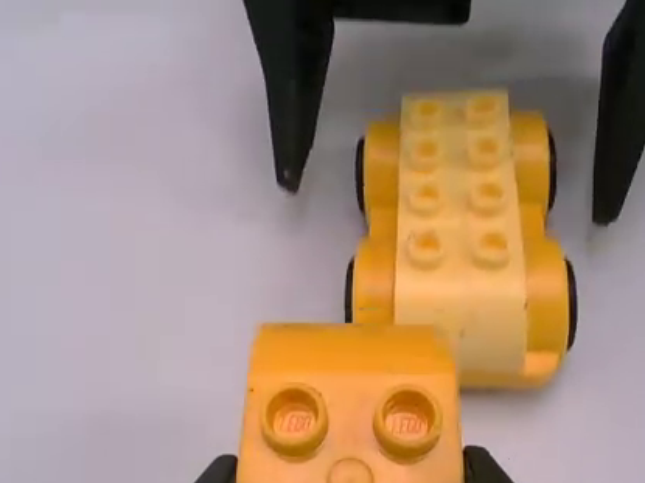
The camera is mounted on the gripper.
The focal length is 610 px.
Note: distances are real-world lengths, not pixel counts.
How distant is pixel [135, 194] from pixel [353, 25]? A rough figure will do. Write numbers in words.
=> One hundred twenty-two millimetres
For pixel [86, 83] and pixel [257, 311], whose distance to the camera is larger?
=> Pixel [86, 83]
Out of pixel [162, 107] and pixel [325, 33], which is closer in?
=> Pixel [325, 33]
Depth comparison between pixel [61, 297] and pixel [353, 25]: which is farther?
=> Pixel [353, 25]
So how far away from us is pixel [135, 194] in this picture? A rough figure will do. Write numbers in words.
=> Two hundred thirty-six millimetres
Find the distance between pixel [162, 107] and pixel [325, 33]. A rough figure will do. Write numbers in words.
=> Eighty-eight millimetres
